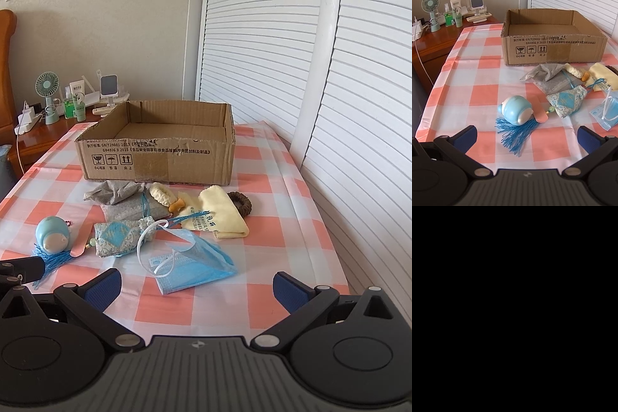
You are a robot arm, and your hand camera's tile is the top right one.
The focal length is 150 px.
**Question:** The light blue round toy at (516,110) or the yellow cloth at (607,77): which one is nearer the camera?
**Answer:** It looks like the light blue round toy is nearer.

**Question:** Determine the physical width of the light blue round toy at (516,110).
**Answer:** 2 inches

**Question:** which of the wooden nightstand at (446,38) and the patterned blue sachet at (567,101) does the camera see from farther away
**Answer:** The wooden nightstand, by depth.

